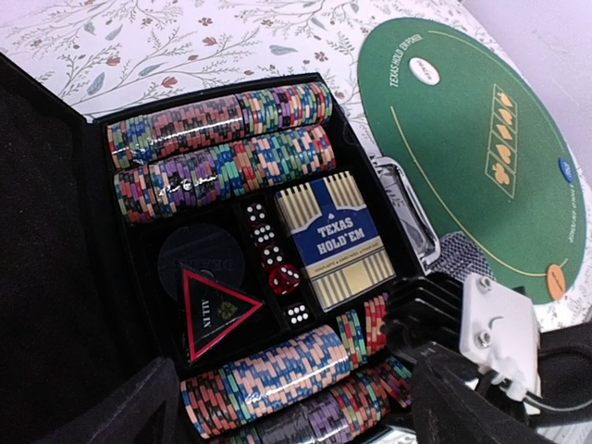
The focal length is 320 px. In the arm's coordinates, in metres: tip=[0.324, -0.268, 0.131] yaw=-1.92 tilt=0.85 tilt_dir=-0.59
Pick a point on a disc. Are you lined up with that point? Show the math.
Disc: at (204, 247)
Where the gripper would land if lowered vertically: (254, 358)
Error right in the image ≈ -0.034 m
Error up in the image ≈ 0.073 m
Image right, in the arm's axes = (cos(yaw), sin(yaw)) = (cos(-1.92), sin(-1.92)) = (-0.342, -0.940)
Image up, in the arm's axes = (-sin(yaw), cos(yaw)) = (0.940, -0.342)
Move = error right × image right + error up × image up = -0.034 × (-0.342, -0.940) + 0.073 × (0.940, -0.342) = (0.080, 0.007) m
New position = tip + move = (0.324, -0.268) + (0.080, 0.007) = (0.404, -0.261) m
Length of the move = √(0.080² + 0.007²) = 0.080 m
Lined up (within 0.02 m)? 0.080 ≥ 0.02, so no
